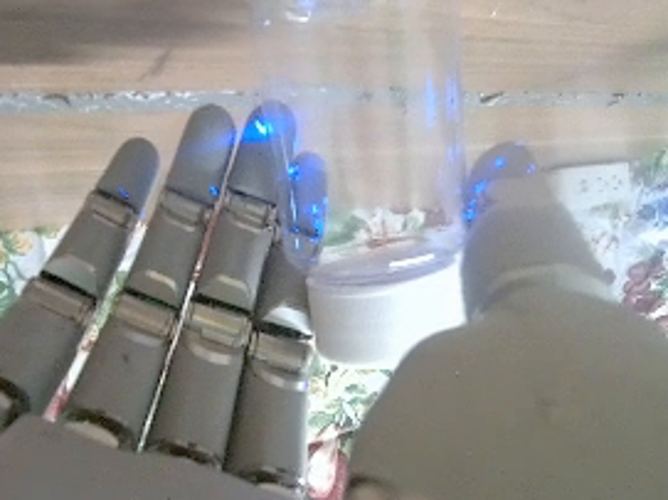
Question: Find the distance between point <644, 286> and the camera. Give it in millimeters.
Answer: 821 millimeters.

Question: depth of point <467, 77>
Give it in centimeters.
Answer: 27.2 centimeters.

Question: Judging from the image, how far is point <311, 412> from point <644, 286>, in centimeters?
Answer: 54.2 centimeters.

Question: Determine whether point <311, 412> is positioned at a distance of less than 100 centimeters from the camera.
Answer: Yes.

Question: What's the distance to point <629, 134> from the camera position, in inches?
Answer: 21.5 inches.

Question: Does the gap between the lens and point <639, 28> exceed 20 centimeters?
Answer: Yes.

